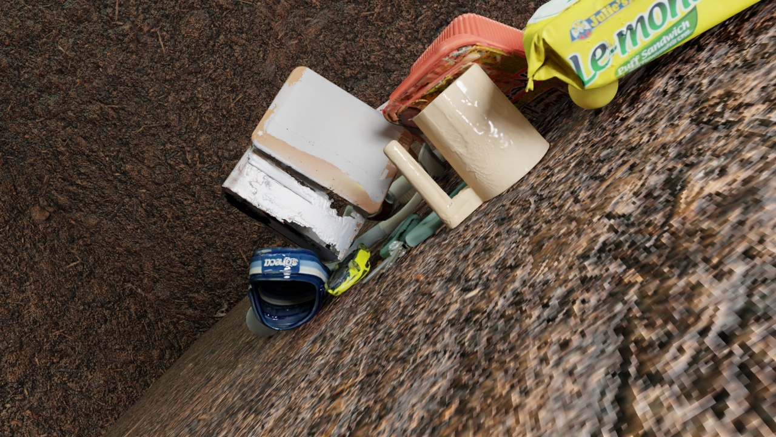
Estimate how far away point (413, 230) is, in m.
0.620
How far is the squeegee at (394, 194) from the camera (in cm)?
81.8
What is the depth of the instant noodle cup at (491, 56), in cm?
62.8
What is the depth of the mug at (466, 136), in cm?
53.0
